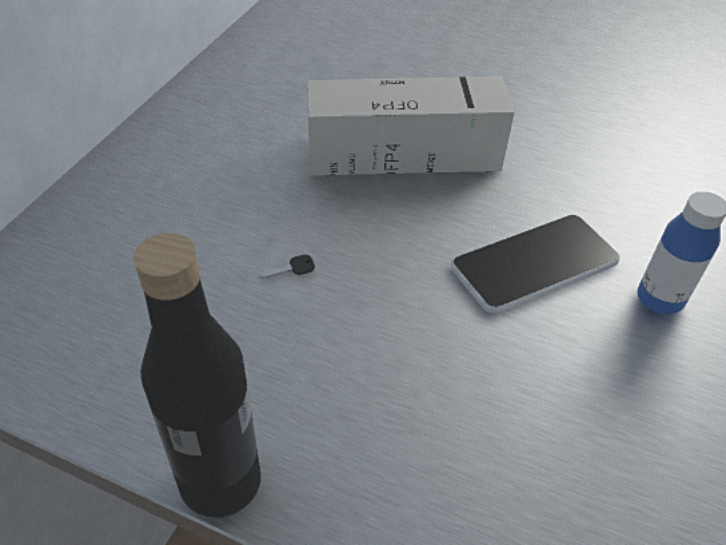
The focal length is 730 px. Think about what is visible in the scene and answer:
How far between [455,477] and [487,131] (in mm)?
361

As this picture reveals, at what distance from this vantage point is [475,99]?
0.74m

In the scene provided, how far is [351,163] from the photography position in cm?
75.3

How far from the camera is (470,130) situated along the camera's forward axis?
0.73 metres

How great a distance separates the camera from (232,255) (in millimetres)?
678

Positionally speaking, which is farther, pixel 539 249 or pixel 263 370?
pixel 539 249

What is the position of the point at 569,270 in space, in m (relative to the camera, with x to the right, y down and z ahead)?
(0.186, -0.002, 0.666)

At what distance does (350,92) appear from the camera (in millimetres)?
739

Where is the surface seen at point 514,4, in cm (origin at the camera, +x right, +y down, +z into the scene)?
(20.8, -36.7, 102.6)

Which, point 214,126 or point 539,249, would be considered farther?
point 214,126

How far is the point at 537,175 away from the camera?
2.531 ft

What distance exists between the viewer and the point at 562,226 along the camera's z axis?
27.81 inches

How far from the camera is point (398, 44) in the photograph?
0.95 metres

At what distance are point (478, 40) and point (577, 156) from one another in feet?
0.83

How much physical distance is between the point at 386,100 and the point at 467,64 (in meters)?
0.23

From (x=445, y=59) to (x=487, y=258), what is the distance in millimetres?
356

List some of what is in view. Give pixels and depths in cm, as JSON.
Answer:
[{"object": "bottle", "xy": [683, 254], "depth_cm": 59.6}, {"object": "box", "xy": [407, 124], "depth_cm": 72.4}, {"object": "phone", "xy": [533, 263], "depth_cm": 67.1}]
